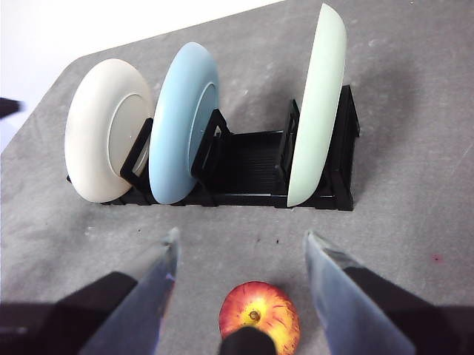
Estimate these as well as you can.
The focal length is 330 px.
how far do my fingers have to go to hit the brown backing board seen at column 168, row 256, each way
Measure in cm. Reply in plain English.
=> The camera can't see the brown backing board from here.
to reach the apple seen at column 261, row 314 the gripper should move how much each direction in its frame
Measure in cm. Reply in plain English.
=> 1.6 cm right, 14.7 cm down and 11.5 cm forward, gripper frame.
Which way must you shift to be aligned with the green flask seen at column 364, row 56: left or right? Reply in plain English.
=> This photo doesn't show any green flask.
